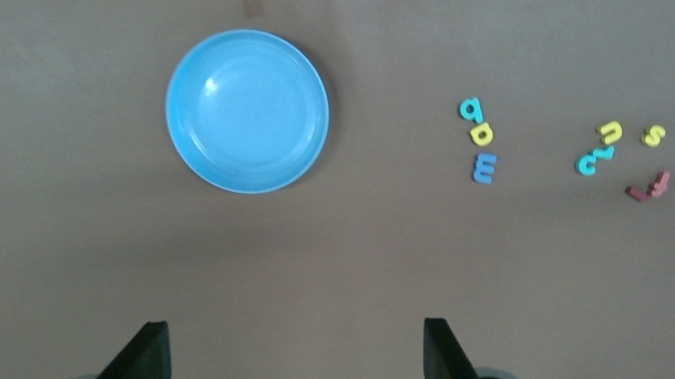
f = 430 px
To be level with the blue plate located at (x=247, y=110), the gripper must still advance 0.383 metres.
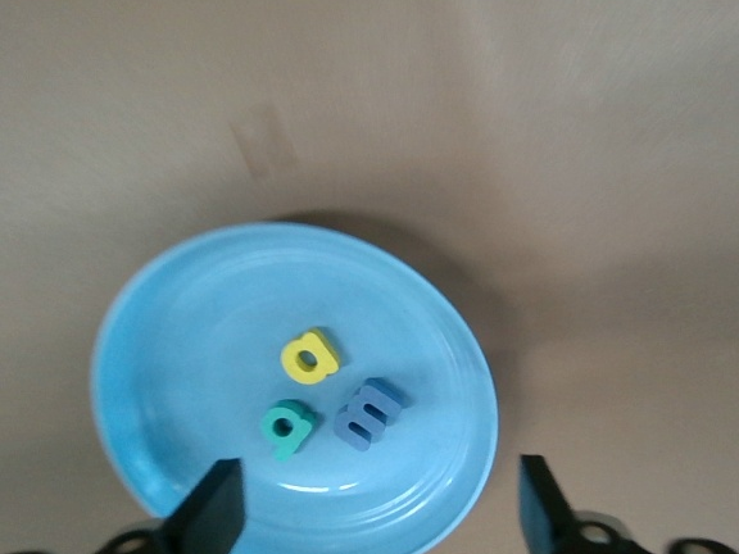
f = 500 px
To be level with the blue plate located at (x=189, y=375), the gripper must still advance 0.090 metres.
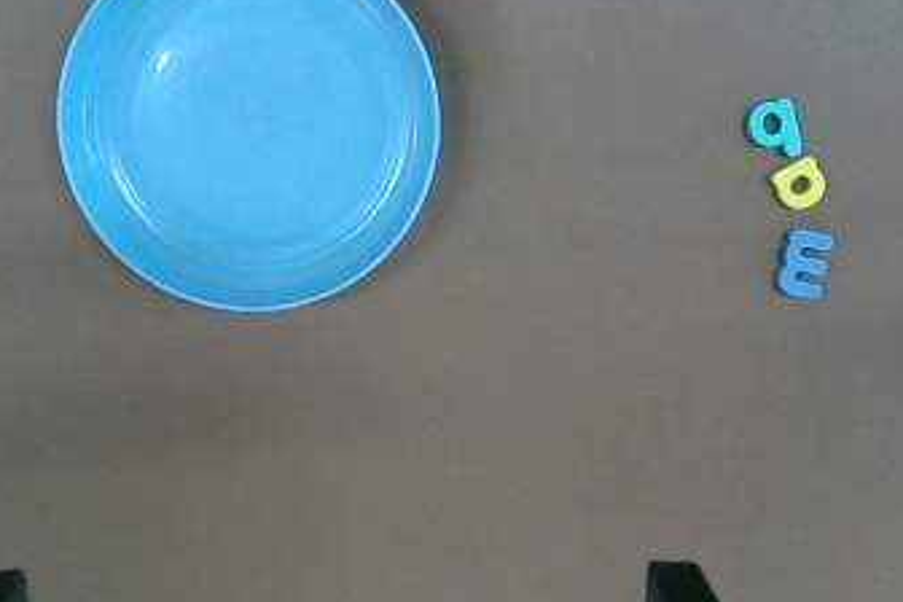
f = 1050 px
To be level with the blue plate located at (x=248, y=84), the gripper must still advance 0.395 metres.
